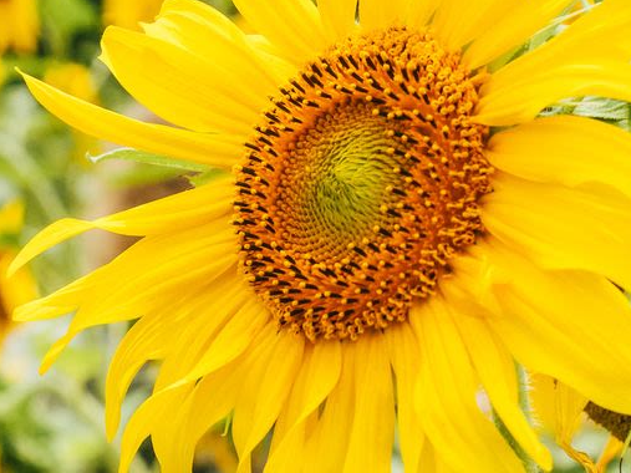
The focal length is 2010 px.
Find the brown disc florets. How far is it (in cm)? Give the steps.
Pixel: (362, 183)
Opposite edges: (296, 330), (425, 34)
Size in the image = √((425 - 296)² + (330 - 34)²) = 323 px
Physical size ≈ 8.6 cm
Distance = focal length · physical size / size in the image = 2010 · 8.6 / 323 = 53.5 cm
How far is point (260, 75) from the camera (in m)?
0.555
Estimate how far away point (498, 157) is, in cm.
50.8
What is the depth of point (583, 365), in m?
0.468
